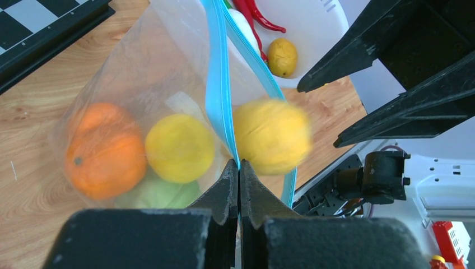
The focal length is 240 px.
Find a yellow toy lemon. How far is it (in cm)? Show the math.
Position in the image: (273, 129)
Opposite edges: (270, 99), (276, 174)
Apparent size = √((276 - 270)² + (174 - 99)²) = 75 px
Physical size ≈ 4.8 cm
Depth = focal length · physical size / apparent size = 240 · 4.8 / 75 = 15.4 cm
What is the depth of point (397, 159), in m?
0.415
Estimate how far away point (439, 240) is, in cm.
69.0
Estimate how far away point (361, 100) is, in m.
0.736
